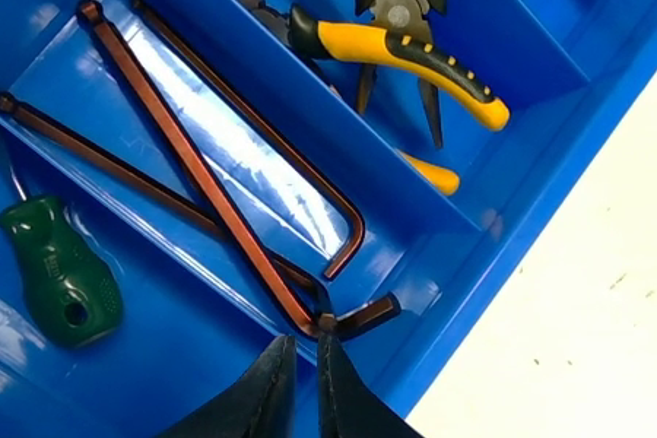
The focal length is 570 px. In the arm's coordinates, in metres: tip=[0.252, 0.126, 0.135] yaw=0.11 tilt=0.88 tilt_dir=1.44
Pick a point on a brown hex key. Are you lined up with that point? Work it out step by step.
Brown hex key: pixel (200, 162)
Going straight down, the gripper lands at: (250, 316)
Error right in the image ≈ -0.021 m
Error up in the image ≈ 0.066 m
Image right, in the arm's axes = (cos(yaw), sin(yaw)) = (cos(0.11), sin(0.11)) = (0.994, 0.110)
Image up, in the arm's axes = (-sin(yaw), cos(yaw)) = (-0.110, 0.994)
Move = error right × image right + error up × image up = -0.021 × (0.994, 0.110) + 0.066 × (-0.110, 0.994) = (-0.028, 0.063) m
Target = tip + move = (0.252, 0.126) + (-0.028, 0.063) = (0.224, 0.189) m
Distance to move = √((-0.028)² + 0.063²) = 0.069 m
Lined up (within 0.02 m)? 0.069 ≥ 0.02, so no
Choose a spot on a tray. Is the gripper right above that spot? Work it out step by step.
Tray: pixel (593, 118)
Going straight down, the gripper lands at: (250, 316)
Error right in the image ≈ 0.119 m
Error up in the image ≈ 0.077 m
Image right, in the arm's axes = (cos(yaw), sin(yaw)) = (cos(0.11), sin(0.11)) = (0.994, 0.110)
Image up, in the arm's axes = (-sin(yaw), cos(yaw)) = (-0.110, 0.994)
Move = error right × image right + error up × image up = 0.119 × (0.994, 0.110) + 0.077 × (-0.110, 0.994) = (0.110, 0.090) m
Target = tip + move = (0.252, 0.126) + (0.110, 0.090) = (0.362, 0.216) m
Distance to move = √(0.110² + 0.090²) = 0.142 m
Lined up (within 0.02 m)? 0.142 ≥ 0.02, so no
